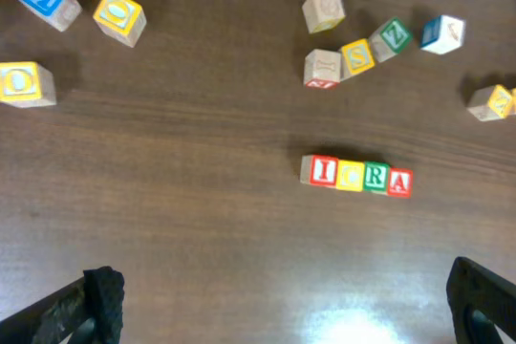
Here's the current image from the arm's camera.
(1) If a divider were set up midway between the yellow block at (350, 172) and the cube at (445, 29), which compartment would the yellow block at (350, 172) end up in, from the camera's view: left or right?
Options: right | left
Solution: left
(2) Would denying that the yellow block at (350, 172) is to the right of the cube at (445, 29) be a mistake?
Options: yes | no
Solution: no
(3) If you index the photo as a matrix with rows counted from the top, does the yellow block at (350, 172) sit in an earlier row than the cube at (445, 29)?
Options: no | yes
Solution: no
